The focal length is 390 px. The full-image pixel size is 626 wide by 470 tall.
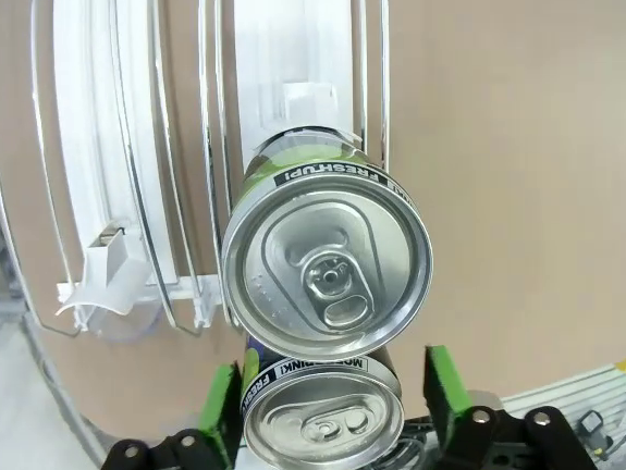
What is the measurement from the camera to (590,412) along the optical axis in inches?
22.23

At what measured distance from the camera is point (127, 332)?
0.272m

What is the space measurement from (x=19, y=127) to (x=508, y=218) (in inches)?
13.81

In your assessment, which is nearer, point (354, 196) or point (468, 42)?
point (354, 196)

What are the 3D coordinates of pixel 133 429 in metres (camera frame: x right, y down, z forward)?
(-0.168, 0.180, 0.312)

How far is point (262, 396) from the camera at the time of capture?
112 millimetres

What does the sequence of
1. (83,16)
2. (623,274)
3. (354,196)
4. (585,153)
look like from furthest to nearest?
(623,274) > (585,153) > (83,16) > (354,196)

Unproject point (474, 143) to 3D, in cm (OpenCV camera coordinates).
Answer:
(10.5, -6.1, 24.1)

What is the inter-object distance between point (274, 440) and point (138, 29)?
0.222m

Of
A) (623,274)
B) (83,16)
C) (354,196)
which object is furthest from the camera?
(623,274)

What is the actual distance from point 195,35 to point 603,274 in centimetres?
37.4

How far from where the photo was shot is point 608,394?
559 mm

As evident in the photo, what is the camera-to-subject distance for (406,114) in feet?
0.760

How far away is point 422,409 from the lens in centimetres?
32.7

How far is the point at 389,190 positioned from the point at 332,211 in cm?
1.5

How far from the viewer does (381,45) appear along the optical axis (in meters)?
0.215

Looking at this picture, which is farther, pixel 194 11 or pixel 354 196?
pixel 194 11

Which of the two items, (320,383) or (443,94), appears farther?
(443,94)

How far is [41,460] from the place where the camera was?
1.110 metres

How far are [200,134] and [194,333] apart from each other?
144 millimetres

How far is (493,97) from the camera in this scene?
0.230 meters

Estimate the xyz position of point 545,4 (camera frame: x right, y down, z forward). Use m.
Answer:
(0.159, -0.160, 0.206)

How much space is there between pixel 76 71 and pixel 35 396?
5.137 feet
